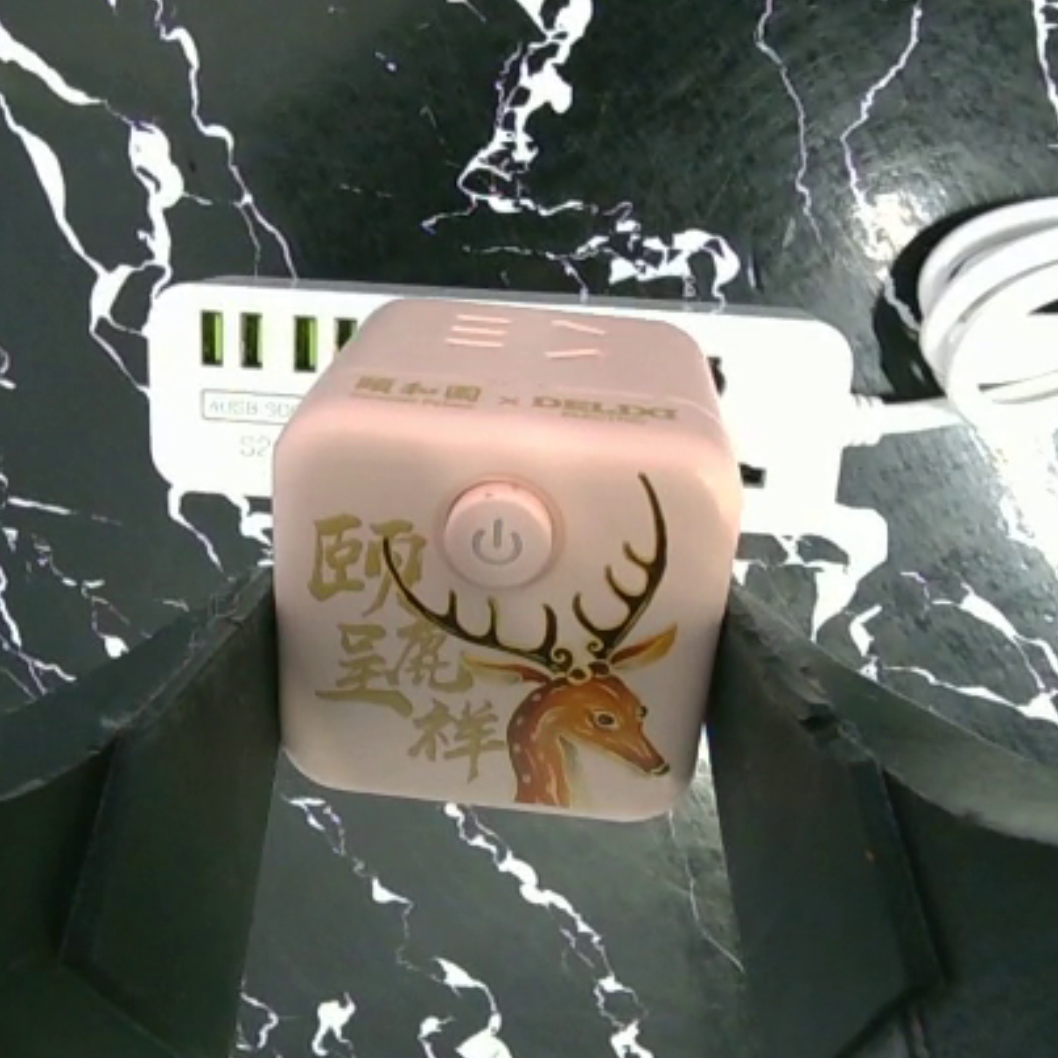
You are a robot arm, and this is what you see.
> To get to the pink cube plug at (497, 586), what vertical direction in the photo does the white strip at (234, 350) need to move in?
down
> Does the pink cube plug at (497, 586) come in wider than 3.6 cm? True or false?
true
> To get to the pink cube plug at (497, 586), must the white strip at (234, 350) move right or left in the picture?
right
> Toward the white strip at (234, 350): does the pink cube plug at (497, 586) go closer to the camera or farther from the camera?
farther
